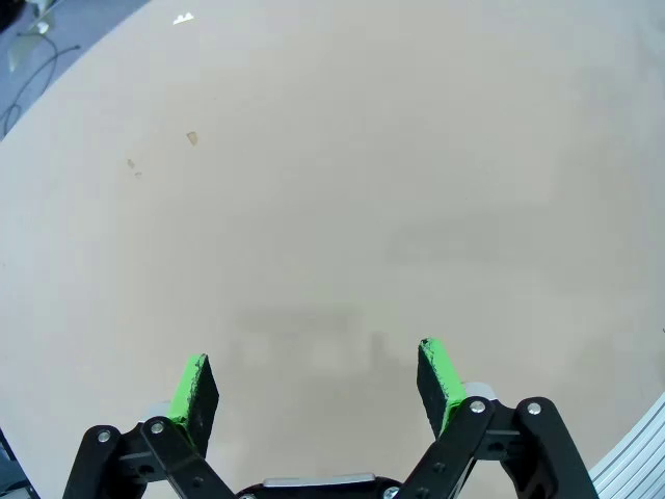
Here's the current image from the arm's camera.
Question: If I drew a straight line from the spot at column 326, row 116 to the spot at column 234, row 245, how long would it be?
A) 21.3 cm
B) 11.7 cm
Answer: B)

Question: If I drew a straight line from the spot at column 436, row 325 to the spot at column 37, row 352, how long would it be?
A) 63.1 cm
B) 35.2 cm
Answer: B)

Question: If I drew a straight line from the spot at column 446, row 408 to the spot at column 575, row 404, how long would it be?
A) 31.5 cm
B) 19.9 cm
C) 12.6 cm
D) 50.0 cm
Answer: B)

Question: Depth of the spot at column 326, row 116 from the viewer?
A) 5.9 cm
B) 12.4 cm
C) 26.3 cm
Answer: C)

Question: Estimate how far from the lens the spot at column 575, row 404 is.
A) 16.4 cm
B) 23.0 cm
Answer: B)

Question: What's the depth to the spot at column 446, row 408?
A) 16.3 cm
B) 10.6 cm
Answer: B)

